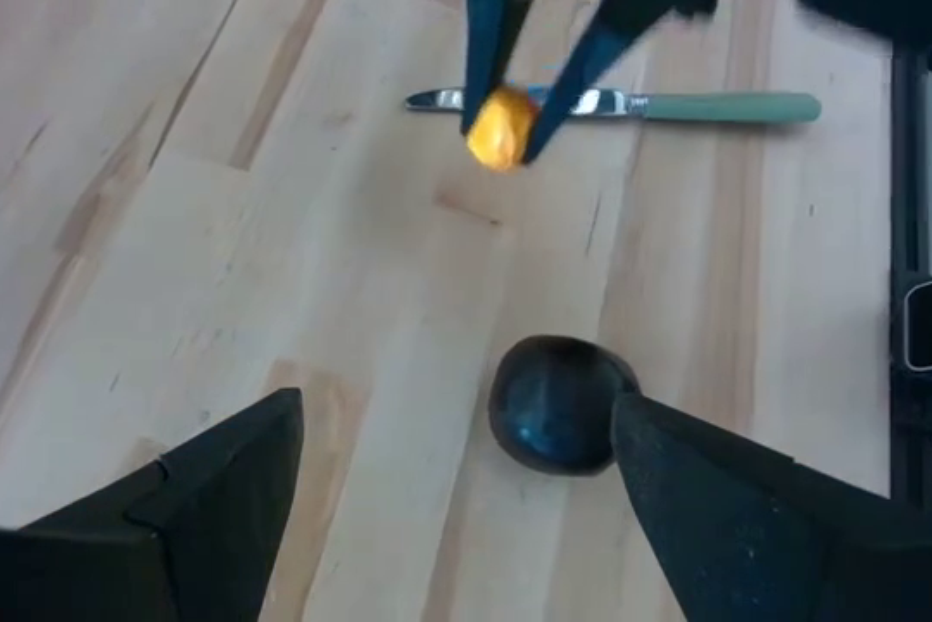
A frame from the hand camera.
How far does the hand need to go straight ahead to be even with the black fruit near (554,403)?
Roughly 7.7 centimeters.

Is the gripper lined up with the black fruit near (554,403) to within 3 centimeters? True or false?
false

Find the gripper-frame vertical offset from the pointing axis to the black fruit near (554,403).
Down 4.0 centimeters.

